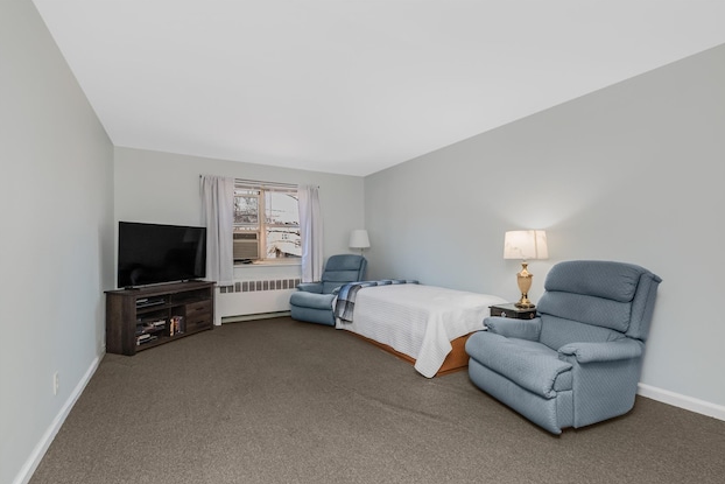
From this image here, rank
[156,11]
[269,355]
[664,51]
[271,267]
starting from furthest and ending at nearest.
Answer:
1. [271,267]
2. [269,355]
3. [664,51]
4. [156,11]

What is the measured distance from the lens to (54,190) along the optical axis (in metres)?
2.17

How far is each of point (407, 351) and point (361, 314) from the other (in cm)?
95

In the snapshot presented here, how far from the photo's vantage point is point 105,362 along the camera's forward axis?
136 inches

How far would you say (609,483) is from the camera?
166 cm

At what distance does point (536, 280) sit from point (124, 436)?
353cm

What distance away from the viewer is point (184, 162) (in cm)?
493

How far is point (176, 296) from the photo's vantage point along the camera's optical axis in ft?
14.6

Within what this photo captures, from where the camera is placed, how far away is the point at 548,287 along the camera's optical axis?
2955 millimetres

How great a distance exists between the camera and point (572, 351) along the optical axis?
2.11m

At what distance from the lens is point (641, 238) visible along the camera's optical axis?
2671 mm

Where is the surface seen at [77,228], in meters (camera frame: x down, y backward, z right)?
(-0.11, -2.71, -2.21)

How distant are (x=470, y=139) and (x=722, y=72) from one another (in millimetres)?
2236

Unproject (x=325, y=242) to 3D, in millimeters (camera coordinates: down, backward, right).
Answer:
(1, -6015, -635)

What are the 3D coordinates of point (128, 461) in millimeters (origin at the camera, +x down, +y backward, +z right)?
(1170, -1860, -1247)

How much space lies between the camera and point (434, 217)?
4.82m

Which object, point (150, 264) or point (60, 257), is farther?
point (150, 264)

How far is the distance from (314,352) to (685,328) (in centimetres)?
316

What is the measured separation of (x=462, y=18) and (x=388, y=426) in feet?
8.29

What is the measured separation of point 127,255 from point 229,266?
4.57ft

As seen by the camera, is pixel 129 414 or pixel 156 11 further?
pixel 129 414

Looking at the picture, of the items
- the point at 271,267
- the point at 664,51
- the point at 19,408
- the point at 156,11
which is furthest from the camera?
the point at 271,267
